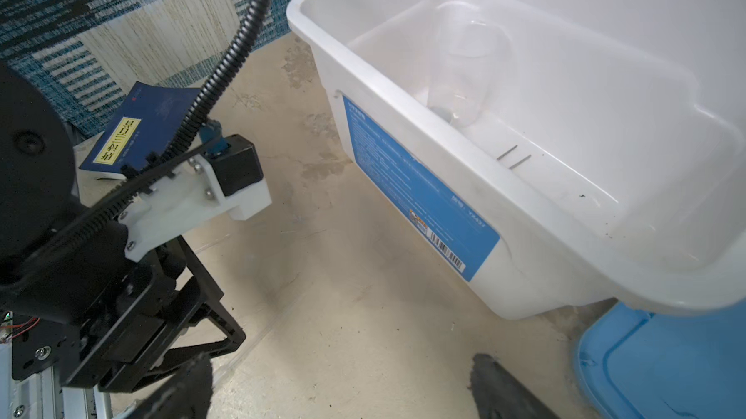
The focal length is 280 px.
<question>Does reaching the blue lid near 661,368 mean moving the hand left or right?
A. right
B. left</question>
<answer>A</answer>
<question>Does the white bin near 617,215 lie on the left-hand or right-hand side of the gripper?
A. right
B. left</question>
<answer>A</answer>
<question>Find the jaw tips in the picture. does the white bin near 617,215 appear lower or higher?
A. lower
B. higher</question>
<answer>B</answer>
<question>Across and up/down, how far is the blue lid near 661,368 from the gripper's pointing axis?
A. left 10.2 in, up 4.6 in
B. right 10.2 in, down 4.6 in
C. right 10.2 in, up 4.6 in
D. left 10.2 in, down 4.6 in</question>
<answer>B</answer>
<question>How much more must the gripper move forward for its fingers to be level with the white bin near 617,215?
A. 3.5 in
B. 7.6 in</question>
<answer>B</answer>
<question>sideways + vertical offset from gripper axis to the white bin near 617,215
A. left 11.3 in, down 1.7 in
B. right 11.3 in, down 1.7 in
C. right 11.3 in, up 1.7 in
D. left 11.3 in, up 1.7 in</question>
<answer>B</answer>
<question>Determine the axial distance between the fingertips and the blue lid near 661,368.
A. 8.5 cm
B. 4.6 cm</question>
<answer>A</answer>
